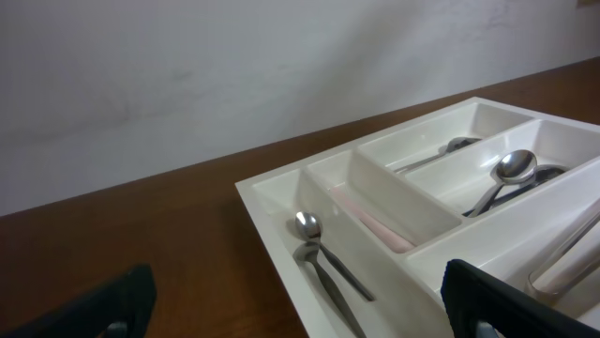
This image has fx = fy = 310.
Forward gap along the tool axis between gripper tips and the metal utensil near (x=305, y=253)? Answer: 7.3 inches.
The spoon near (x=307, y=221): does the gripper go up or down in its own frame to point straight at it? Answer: Down.
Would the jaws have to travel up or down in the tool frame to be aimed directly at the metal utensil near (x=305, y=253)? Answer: Down.
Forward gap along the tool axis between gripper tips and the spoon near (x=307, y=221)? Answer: 9.0 inches.
